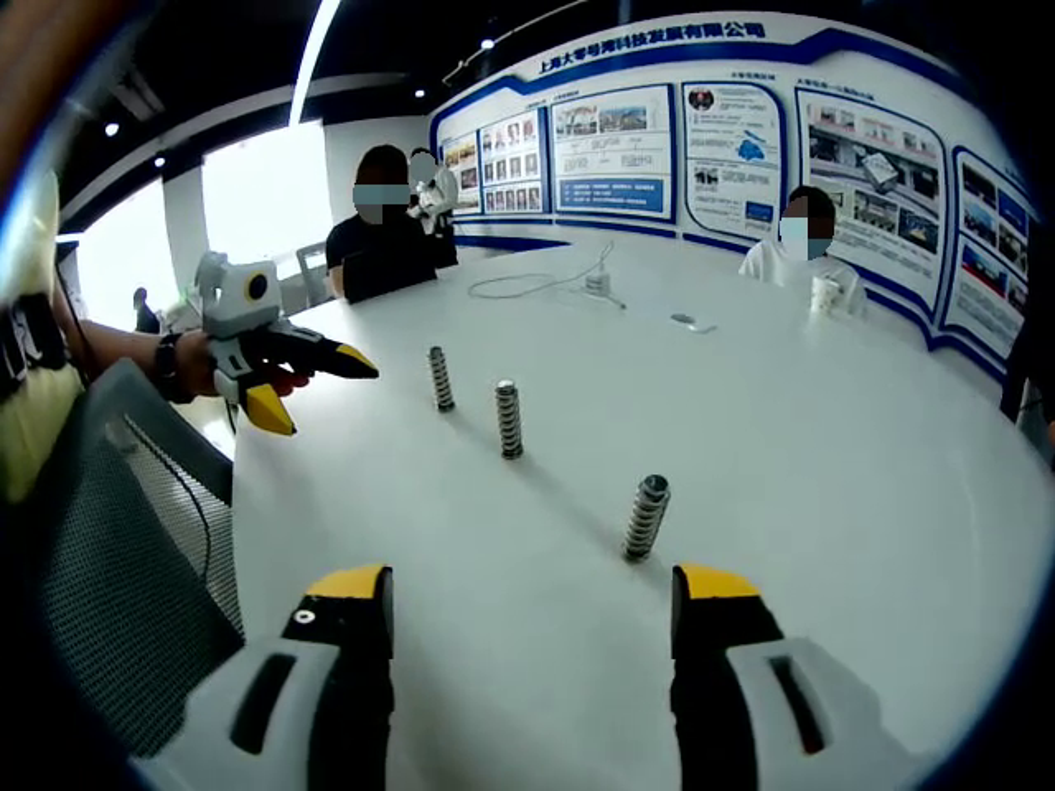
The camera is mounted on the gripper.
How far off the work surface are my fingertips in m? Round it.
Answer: About 0.05 m.
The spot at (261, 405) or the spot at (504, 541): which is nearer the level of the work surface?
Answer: The spot at (504, 541).
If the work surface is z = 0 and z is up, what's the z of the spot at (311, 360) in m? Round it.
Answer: About 0.07 m.
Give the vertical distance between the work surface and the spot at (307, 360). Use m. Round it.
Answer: About 0.07 m.
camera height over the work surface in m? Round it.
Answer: About 0.17 m.
